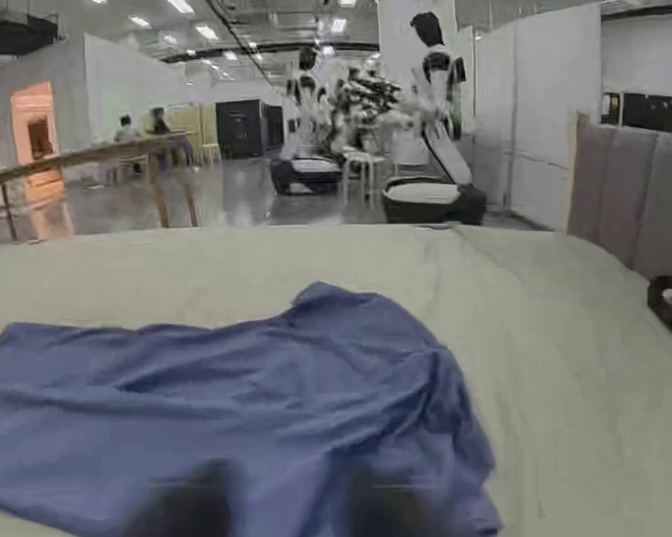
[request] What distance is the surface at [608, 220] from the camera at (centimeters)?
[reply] About 82.1 cm
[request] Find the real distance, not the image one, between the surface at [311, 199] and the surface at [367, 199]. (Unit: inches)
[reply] About 22.2 in
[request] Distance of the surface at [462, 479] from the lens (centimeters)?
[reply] About 26.2 cm
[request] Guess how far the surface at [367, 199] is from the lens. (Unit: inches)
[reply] About 142.6 in
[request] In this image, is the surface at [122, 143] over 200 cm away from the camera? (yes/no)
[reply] No
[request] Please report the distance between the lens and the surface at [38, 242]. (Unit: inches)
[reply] About 38.5 in
